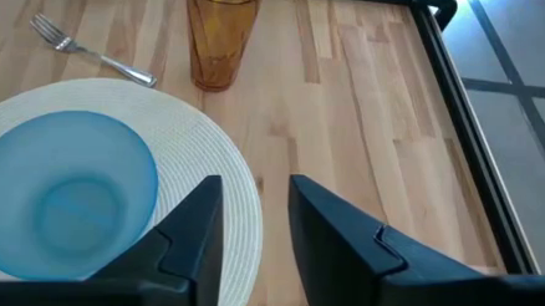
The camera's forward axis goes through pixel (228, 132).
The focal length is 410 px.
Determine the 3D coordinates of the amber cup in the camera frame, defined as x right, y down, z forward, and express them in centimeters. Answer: (-0.5, -11.7, 42.6)
